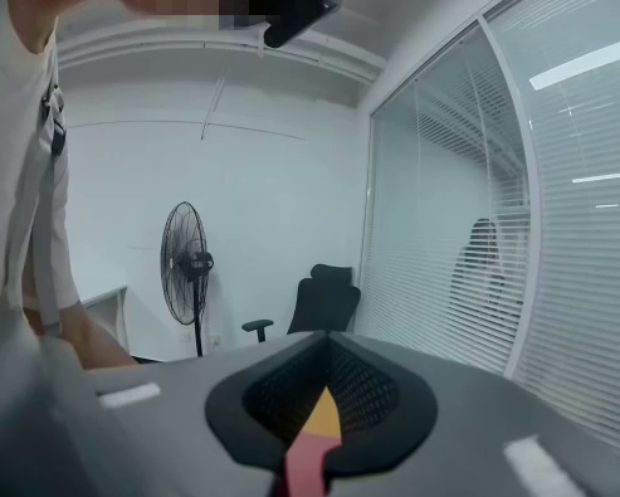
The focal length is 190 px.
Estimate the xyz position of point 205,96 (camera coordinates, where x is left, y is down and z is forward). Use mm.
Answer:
(976, -1355, 1332)

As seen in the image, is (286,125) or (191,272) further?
(286,125)

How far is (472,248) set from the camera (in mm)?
575

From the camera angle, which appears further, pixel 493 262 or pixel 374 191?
pixel 374 191

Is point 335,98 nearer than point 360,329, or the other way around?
point 360,329

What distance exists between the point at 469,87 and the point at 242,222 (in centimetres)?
164.7

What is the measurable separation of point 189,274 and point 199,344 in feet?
1.741

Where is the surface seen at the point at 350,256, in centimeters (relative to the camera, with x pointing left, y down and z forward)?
(-33.7, 6.5, 156.6)

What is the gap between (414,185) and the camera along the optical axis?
90.2cm

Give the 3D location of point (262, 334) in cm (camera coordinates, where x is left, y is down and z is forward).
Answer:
(34.5, 60.8, 128.8)

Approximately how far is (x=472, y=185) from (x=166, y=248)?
6.162 feet

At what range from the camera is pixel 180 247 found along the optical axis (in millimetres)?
1298

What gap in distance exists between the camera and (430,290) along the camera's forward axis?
2.498ft

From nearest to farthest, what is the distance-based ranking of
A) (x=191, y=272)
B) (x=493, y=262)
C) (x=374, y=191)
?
(x=493, y=262) < (x=191, y=272) < (x=374, y=191)

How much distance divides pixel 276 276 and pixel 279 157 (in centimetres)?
98.9

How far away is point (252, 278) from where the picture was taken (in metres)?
1.512

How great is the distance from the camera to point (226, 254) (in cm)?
146.3

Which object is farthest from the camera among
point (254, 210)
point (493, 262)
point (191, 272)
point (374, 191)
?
point (254, 210)

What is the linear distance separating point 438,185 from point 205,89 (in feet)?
6.678

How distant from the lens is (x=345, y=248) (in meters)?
1.649

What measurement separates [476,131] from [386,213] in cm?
68.9

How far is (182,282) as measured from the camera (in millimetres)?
1267

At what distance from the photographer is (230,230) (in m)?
1.462
